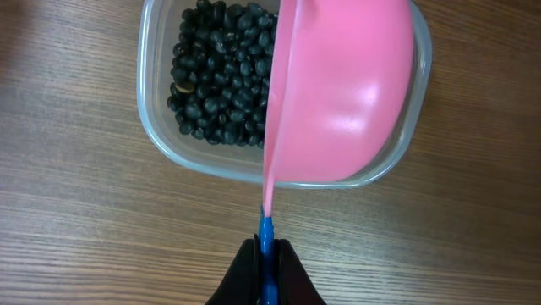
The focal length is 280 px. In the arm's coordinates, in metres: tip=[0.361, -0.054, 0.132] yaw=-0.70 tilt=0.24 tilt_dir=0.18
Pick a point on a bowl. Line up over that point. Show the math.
Bowl: at (232, 162)
Going straight down, the gripper lands at: (249, 183)
Gap right in the image ≈ -0.010 m
Gap up in the image ≈ 0.011 m
Image right, in the arm's axes = (cos(yaw), sin(yaw)) = (cos(-0.70), sin(-0.70)) = (0.765, -0.644)
Image up, in the arm's axes = (-sin(yaw), cos(yaw)) = (0.644, 0.765)
Move = gap right · image right + gap up · image up = -0.010 · (0.765, -0.644) + 0.011 · (0.644, 0.765) = (-0.001, 0.015) m
New position = tip + move = (0.361, -0.054) + (-0.001, 0.015) = (0.360, -0.039) m
Distance to move = √((-0.001)² + 0.015²) = 0.015 m
Lined up to begin with (within 0.02 m)? 0.015 < 0.02, so yes
